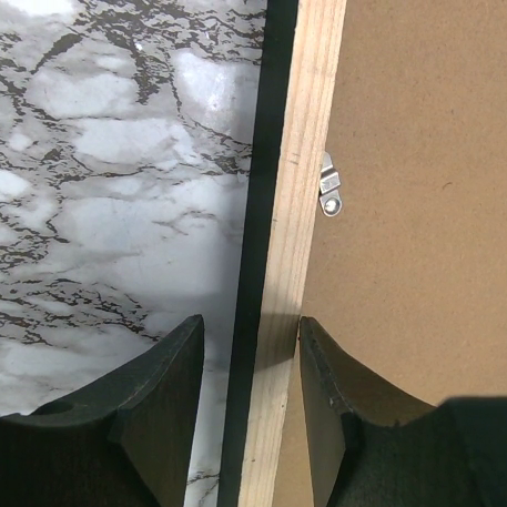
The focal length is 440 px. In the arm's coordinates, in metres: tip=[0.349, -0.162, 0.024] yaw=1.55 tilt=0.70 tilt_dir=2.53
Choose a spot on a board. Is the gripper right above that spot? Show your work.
Board: at (466, 200)
Spot straight below the gripper: (250, 326)
Error right in the picture ≈ 0.094 m
Error up in the picture ≈ 0.037 m
Picture right, in the arm's axes = (cos(yaw), sin(yaw)) = (cos(1.55), sin(1.55)) = (0.021, 1.000)
Picture up, in the arm's axes = (-sin(yaw), cos(yaw)) = (-1.000, 0.021)
Move = error right × picture right + error up × picture up = 0.094 × (0.021, 1.000) + 0.037 × (-1.000, 0.021) = (-0.035, 0.095) m
New position = tip + move = (0.349, -0.162) + (-0.035, 0.095) = (0.314, -0.067) m
Length of the move = √((-0.035)² + 0.095²) = 0.101 m
Lined up (within 0.02 m)? 0.101 ≥ 0.02, so no
